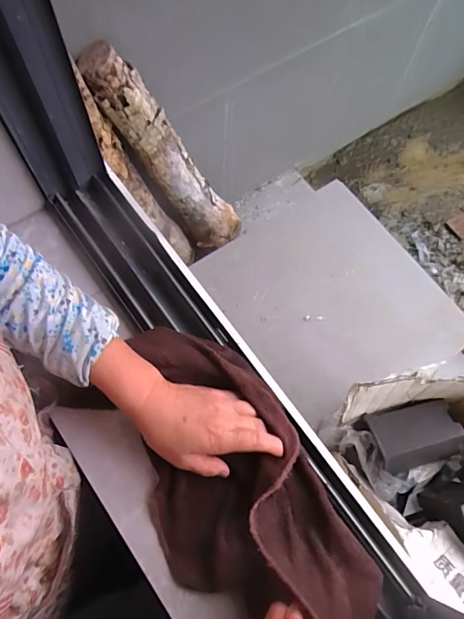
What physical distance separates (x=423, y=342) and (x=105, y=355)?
2.880 feet

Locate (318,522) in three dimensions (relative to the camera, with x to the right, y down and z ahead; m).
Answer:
(0.090, 0.222, 0.428)

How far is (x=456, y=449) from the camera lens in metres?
0.870

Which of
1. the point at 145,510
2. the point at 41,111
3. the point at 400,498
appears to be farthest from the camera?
the point at 400,498

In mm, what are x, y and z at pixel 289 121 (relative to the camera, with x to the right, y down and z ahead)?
(208, -674, 1617)

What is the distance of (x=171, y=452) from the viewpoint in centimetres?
41.9

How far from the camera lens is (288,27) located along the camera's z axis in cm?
130.2

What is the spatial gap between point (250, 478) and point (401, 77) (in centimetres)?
159.1

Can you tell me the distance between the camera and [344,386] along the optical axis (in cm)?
105.0

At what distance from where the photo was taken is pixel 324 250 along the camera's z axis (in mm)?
1238

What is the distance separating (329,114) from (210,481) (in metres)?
1.455

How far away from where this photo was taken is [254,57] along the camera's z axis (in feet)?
4.933

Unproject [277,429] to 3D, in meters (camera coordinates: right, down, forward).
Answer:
(0.049, 0.128, 0.446)

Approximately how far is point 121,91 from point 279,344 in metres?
0.669

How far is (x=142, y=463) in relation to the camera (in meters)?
0.473

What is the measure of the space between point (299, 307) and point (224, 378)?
66.5 cm

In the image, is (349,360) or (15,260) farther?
(349,360)

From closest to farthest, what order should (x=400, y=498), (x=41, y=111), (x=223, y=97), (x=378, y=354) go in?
(x=41, y=111) < (x=400, y=498) < (x=378, y=354) < (x=223, y=97)

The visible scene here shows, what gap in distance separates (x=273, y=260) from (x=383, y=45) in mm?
756

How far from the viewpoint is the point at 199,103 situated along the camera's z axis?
175.8 cm

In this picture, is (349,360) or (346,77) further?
(346,77)

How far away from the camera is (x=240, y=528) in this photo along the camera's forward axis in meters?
0.437

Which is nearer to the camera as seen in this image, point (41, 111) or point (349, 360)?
point (41, 111)
